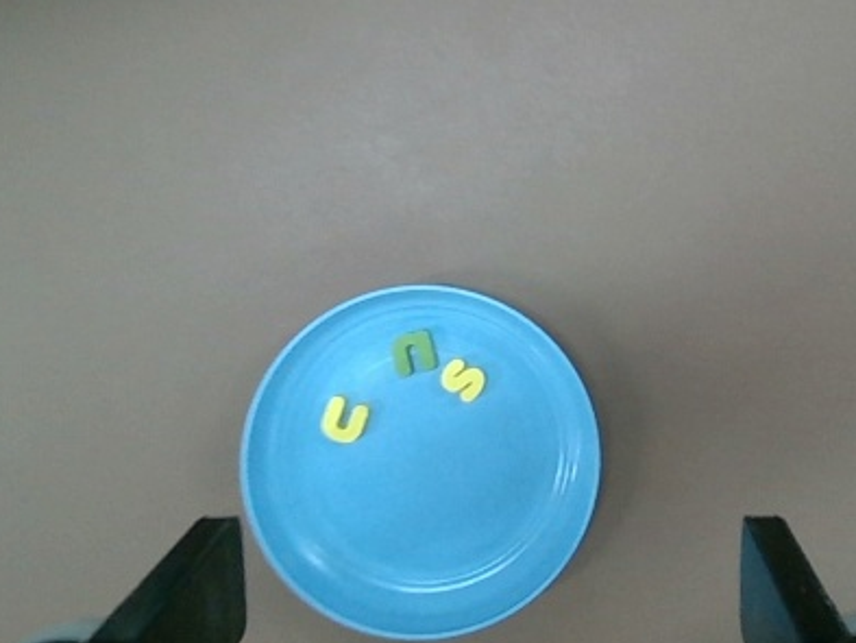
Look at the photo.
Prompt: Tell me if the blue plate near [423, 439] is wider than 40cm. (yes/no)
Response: no

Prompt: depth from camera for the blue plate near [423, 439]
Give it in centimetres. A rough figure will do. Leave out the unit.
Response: 48

